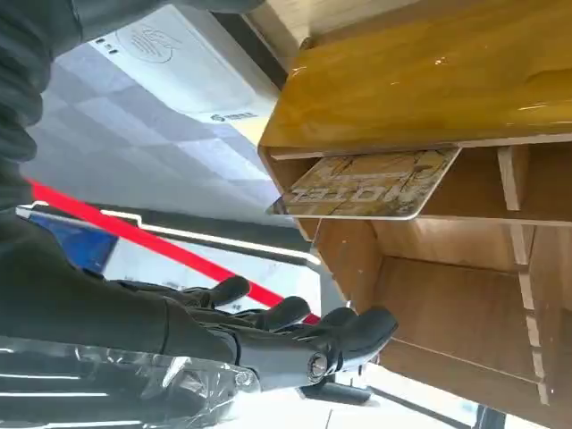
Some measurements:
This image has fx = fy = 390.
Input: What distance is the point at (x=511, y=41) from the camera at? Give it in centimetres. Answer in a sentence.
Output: It's roughly 12 centimeters from the lens.
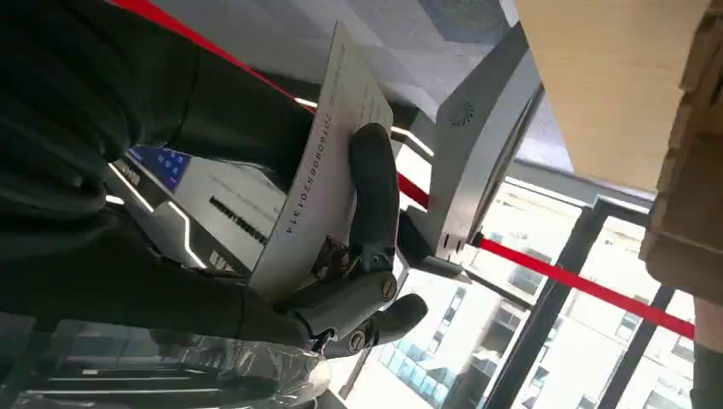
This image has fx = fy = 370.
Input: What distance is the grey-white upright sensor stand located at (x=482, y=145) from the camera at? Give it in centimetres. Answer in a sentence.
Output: It's roughly 122 centimeters from the lens.
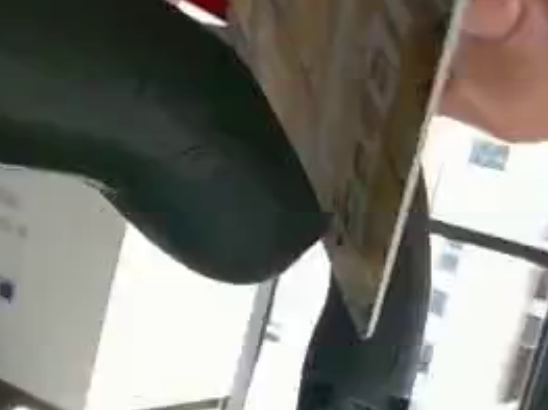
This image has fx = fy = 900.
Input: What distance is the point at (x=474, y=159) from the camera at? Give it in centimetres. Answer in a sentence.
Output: It's roughly 357 centimeters from the lens.
